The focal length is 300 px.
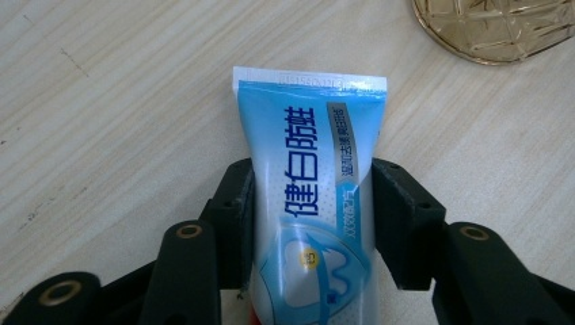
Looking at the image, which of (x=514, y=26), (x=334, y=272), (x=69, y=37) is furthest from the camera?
(x=69, y=37)

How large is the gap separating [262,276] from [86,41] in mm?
128

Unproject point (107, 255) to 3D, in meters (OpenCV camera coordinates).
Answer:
(-0.066, 0.034, 0.108)

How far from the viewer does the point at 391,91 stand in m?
0.12

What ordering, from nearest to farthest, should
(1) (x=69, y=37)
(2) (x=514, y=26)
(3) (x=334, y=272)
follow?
(3) (x=334, y=272) < (2) (x=514, y=26) < (1) (x=69, y=37)

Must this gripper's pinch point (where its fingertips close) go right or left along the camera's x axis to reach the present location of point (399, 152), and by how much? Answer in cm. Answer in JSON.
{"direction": "right", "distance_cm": 3.5}

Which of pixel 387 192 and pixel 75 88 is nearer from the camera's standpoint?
pixel 387 192

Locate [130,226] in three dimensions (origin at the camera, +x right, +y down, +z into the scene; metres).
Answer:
(-0.059, 0.024, 0.110)

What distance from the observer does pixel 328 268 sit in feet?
0.24

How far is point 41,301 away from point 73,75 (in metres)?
0.11

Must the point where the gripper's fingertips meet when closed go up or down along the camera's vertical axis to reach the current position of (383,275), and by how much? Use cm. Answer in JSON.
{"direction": "down", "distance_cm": 3.4}

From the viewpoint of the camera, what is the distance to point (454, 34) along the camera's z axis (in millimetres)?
118

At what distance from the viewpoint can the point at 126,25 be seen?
12.9 centimetres

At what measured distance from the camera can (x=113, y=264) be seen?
10.7 centimetres

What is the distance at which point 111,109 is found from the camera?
0.12 meters

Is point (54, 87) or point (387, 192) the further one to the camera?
point (54, 87)

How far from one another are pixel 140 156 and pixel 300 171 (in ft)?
0.23

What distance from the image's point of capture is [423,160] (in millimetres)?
116

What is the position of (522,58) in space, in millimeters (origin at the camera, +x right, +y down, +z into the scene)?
(97, -43, 120)

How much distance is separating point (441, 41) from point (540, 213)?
0.259 feet

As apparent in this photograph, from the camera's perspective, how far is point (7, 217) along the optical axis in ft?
0.36

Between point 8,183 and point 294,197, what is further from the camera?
point 8,183

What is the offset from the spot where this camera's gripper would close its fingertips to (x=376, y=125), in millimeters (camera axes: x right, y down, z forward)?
(18, -19, -21)

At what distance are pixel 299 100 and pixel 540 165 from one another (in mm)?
102

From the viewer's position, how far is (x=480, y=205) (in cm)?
11.3

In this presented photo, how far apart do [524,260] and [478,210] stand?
2.4cm

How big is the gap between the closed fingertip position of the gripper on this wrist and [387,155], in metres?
0.03
